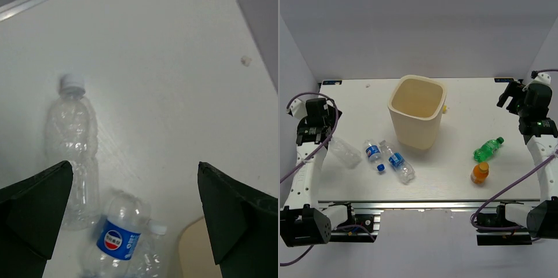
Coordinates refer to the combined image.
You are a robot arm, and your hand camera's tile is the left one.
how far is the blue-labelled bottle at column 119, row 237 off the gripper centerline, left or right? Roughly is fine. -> Left by 3 cm.
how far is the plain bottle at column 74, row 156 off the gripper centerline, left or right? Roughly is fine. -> Left by 10 cm.
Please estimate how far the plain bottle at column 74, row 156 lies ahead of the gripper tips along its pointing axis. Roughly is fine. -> 12 cm.
